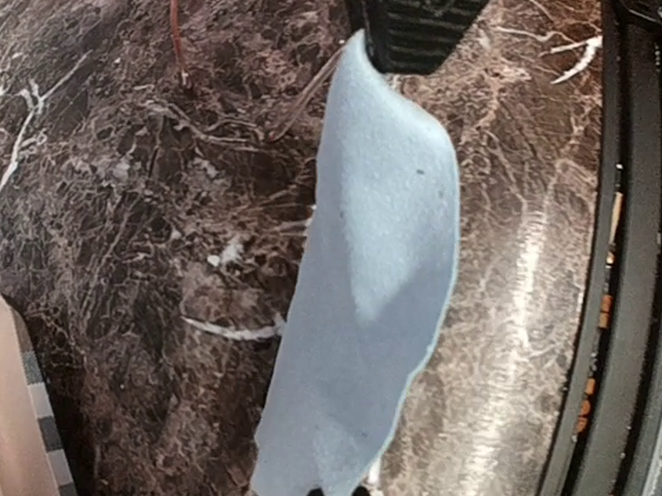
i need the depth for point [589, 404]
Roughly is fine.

about 20 cm

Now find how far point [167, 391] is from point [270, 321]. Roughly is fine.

about 6 cm

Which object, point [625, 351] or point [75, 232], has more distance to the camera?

point [75, 232]

